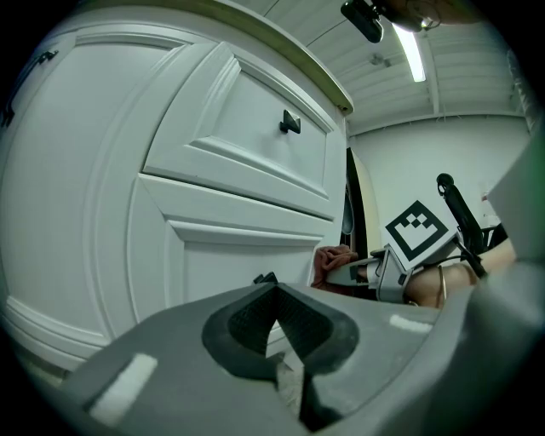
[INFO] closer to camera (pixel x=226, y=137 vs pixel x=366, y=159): pixel x=226, y=137
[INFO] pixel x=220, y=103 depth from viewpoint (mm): 108
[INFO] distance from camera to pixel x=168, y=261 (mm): 91
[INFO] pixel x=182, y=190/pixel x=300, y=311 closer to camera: pixel x=300, y=311
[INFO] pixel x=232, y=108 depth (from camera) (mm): 120
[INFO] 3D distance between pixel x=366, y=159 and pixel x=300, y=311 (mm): 3120
